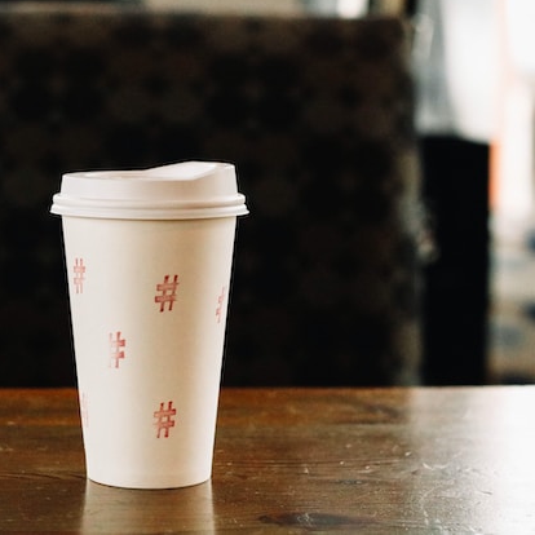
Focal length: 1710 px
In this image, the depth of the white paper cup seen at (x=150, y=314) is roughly 31.7 inches.
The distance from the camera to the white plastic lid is 31.3 inches.
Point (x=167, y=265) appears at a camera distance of 31.5 inches.
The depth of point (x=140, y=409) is 32.2 inches.
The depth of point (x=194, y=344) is 32.2 inches.
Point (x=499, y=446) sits 35.6 inches from the camera.
